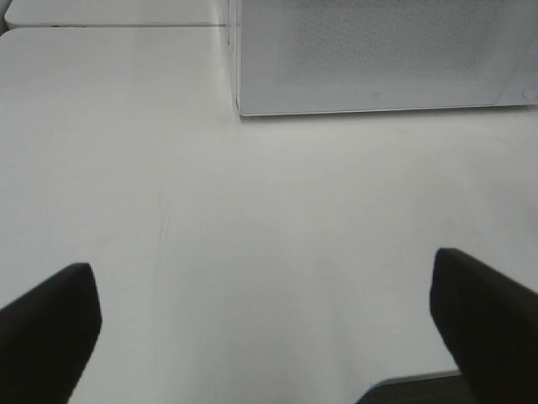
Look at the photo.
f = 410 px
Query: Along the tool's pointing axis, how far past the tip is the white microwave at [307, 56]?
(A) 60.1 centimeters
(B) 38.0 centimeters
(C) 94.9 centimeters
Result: B
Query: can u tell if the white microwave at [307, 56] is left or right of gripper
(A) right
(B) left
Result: A
